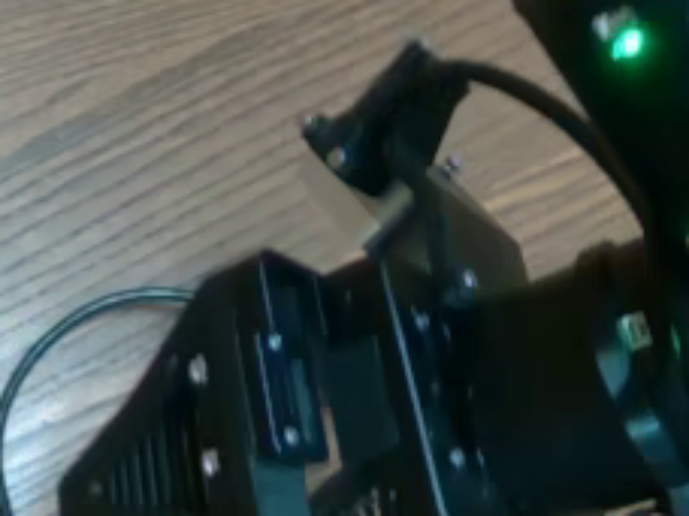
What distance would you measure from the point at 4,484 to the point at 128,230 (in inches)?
4.51

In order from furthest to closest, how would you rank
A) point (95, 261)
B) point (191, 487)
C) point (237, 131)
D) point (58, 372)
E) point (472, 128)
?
point (472, 128) → point (237, 131) → point (95, 261) → point (58, 372) → point (191, 487)

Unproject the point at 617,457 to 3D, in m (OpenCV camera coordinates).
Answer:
(0.056, 0.041, 0.207)

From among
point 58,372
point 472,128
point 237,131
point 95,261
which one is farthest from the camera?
point 472,128

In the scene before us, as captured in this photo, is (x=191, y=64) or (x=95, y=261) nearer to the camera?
(x=95, y=261)

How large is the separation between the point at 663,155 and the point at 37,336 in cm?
25.9

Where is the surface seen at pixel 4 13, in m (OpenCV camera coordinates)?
(-0.147, -0.105, 0.414)

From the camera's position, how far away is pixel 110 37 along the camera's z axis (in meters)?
0.43

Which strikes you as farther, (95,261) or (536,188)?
(536,188)

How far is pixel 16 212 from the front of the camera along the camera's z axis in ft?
1.25

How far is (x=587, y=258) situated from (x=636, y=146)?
0.144 feet

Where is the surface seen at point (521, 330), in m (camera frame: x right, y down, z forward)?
(0.038, 0.016, 0.218)

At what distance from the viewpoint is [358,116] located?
0.880 feet

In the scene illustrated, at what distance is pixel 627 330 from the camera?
20.6 centimetres

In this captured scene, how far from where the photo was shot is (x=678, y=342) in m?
0.20

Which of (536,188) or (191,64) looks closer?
(191,64)

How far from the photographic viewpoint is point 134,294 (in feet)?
1.28

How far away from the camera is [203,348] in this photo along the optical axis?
0.704 feet

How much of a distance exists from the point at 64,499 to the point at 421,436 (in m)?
0.10

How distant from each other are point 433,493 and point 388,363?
29mm

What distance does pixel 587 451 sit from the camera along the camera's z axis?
0.21 meters

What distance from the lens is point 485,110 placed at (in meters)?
0.52

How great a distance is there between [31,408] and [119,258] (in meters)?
0.07
